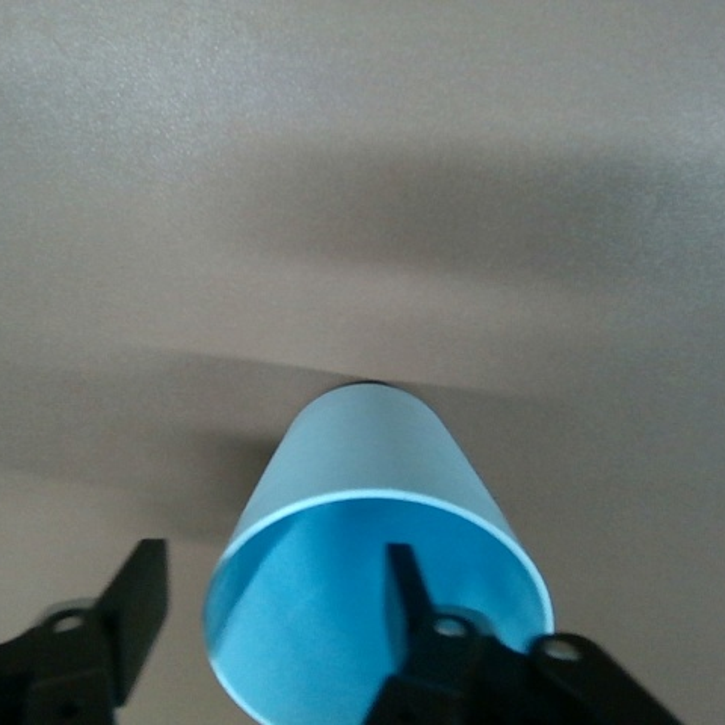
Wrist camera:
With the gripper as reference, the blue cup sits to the right.
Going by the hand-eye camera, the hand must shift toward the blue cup up.
